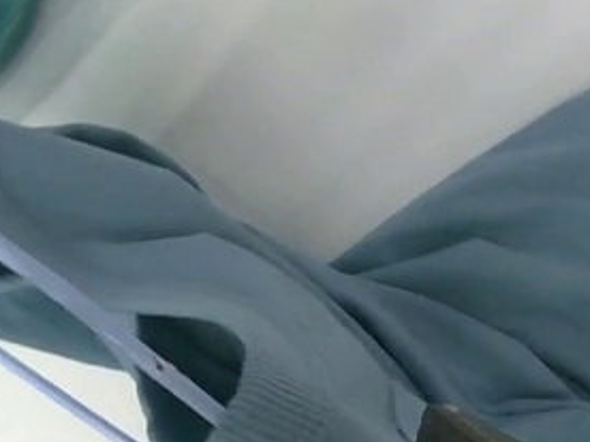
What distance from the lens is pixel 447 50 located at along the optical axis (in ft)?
1.372

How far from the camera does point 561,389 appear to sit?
0.352m

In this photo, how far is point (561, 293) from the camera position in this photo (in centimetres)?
36.2

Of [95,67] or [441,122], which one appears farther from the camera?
[95,67]

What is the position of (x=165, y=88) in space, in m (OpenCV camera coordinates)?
(-0.068, -0.069, 0.443)

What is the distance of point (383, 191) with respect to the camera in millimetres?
412

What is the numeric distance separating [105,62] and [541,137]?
22.4 cm

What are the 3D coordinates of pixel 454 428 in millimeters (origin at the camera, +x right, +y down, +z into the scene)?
(25, 33, 132)

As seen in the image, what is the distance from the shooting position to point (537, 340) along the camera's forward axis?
0.360 meters

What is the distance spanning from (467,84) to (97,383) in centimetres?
23.3

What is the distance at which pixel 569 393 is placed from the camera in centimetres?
35.3

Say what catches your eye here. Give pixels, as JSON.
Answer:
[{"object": "hanger", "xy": [24, 257]}]

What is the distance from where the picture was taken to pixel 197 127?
1.430 ft

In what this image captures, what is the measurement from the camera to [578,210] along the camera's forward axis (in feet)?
1.224

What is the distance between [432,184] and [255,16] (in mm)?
126

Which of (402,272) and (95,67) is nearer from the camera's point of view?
(402,272)

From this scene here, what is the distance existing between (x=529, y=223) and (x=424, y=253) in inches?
1.77

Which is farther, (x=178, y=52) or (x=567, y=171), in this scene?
(x=178, y=52)
